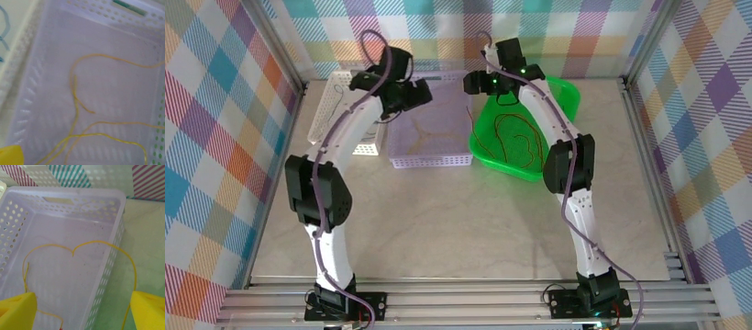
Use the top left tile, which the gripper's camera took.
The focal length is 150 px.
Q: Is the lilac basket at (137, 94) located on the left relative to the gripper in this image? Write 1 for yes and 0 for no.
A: 0
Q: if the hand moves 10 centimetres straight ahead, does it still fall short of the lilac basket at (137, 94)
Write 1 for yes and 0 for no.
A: 1
